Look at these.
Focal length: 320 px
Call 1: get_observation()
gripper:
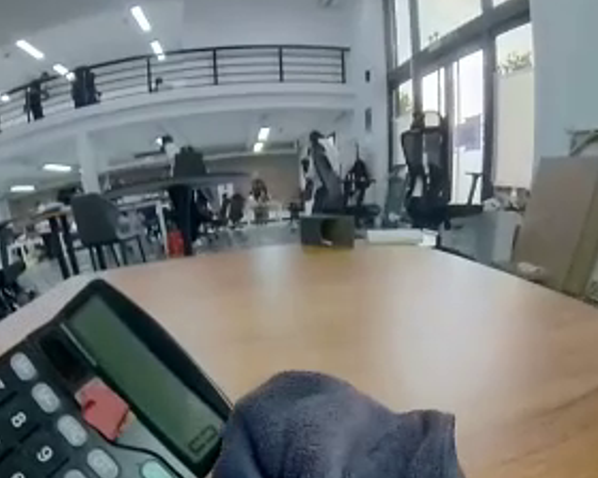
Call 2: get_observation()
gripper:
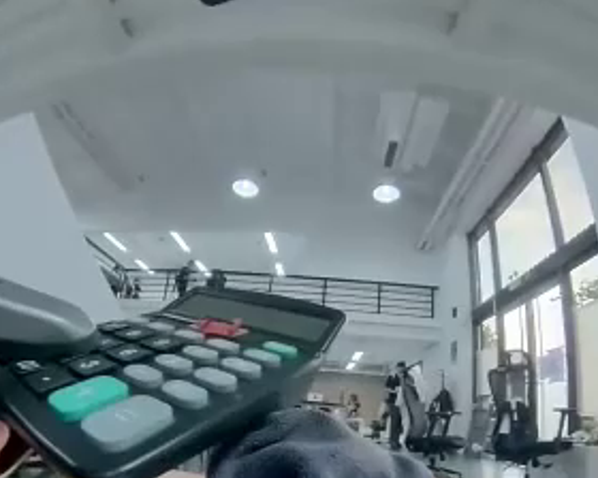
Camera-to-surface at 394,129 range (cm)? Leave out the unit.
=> 536.2
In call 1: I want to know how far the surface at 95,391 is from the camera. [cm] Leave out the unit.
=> 12.8
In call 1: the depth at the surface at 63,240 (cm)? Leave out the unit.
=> 296.5
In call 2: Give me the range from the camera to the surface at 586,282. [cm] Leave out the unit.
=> 290.6
